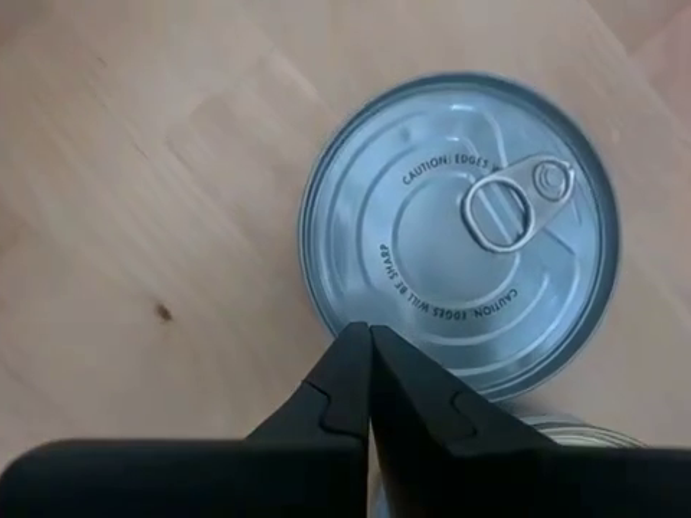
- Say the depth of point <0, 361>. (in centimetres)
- Around 13.5 cm.
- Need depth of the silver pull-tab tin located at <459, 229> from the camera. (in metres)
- I'd estimate 0.150 m.
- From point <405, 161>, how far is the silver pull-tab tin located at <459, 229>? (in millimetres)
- Roughly 28 mm.
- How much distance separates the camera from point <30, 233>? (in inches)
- It's about 5.4 in away.
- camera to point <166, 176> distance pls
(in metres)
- Depth: 0.143 m.
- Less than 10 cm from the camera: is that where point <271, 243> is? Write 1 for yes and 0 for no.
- 0
